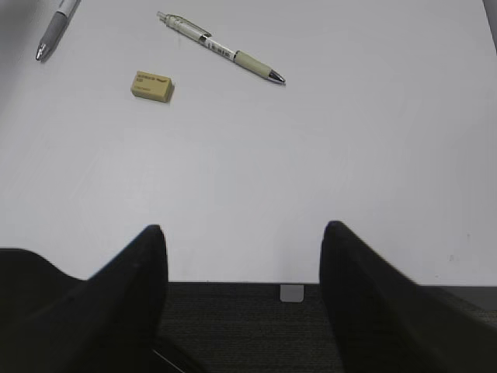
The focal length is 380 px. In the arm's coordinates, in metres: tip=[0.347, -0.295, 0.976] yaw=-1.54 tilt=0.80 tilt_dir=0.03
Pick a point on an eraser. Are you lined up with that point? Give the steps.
Eraser: pixel (149, 85)
Going straight down, the gripper lands at: (240, 312)
Error right in the picture ≈ -0.084 m
Error up in the picture ≈ 0.181 m
Picture right, in the arm's axes = (cos(yaw), sin(yaw)) = (cos(-1.54), sin(-1.54)) = (0.031, -1.000)
Picture up, in the arm's axes = (-sin(yaw), cos(yaw)) = (1.000, 0.031)
Move = error right × picture right + error up × picture up = -0.084 × (0.031, -1.000) + 0.181 × (1.000, 0.031) = (0.178, 0.090) m
Target = tip + move = (0.347, -0.295) + (0.178, 0.090) = (0.525, -0.205) m
Length of the move = √(0.178² + 0.090²) = 0.199 m
Lined up (within 0.02 m)? 0.199 ≥ 0.02, so no
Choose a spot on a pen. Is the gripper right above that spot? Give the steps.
Pen: pixel (176, 22)
Going straight down, the gripper lands at: (240, 312)
Error right in the picture ≈ -0.063 m
Error up in the picture ≈ 0.255 m
Picture right, in the arm's axes = (cos(yaw), sin(yaw)) = (cos(-1.54), sin(-1.54)) = (0.031, -1.000)
Picture up, in the arm's axes = (-sin(yaw), cos(yaw)) = (1.000, 0.031)
Move = error right × picture right + error up × picture up = -0.063 × (0.031, -1.000) + 0.255 × (1.000, 0.031) = (0.253, 0.071) m
Target = tip + move = (0.347, -0.295) + (0.253, 0.071) = (0.600, -0.224) m
Length of the move = √(0.253² + 0.071²) = 0.263 m
Lined up (within 0.02 m)? 0.263 ≥ 0.02, so no
